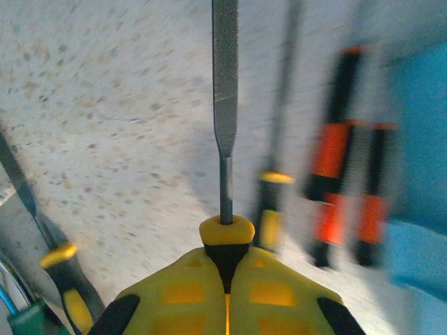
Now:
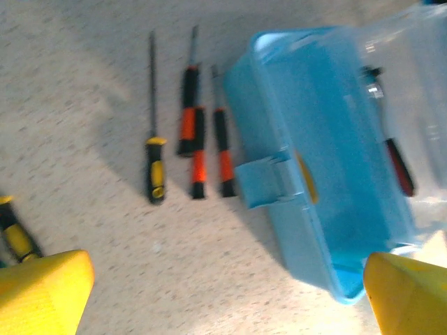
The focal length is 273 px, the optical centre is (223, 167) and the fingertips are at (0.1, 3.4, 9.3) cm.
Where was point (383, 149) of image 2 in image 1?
out of view
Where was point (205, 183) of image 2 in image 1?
[335, 244]
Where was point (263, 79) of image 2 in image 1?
out of view
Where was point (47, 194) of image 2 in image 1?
[119, 240]
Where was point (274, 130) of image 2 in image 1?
out of view
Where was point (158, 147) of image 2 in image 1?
[277, 186]
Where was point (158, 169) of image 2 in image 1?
[272, 223]
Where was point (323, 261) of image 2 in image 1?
out of view
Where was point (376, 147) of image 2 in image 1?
out of view
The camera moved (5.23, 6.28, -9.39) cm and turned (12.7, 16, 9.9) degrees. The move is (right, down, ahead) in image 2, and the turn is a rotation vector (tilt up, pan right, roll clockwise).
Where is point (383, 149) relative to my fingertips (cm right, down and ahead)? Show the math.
Same point in image 1: out of view, so can't triangulate
Depth ~ 28.4 cm
Right of the camera ~ 16.9 cm
Down from the camera ~ -1.8 cm
From the fingertips = (right, down, depth) - fingertips = (16.9, -1.8, 28.4) - (0.1, 3.4, 9.3) = (16.8, -5.2, 19.1) cm
Would the fingertips close on that exact spot? no
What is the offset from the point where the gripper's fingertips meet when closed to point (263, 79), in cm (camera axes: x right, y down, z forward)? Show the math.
Same point in image 1: out of view, so can't triangulate
Depth ~ 24.0 cm
Right of the camera = (x - centre x) * depth / focal length = (263 - 223) * 24.0 / 273 = 3.5 cm
Down from the camera = (y - centre y) * depth / focal length = (79 - 167) * 24.0 / 273 = -7.7 cm
From the fingertips = (right, down, depth) - fingertips = (3.5, -7.7, 24.0) - (0.1, 3.4, 9.3) = (3.4, -11.1, 14.7) cm
Would the fingertips close on that exact spot? no
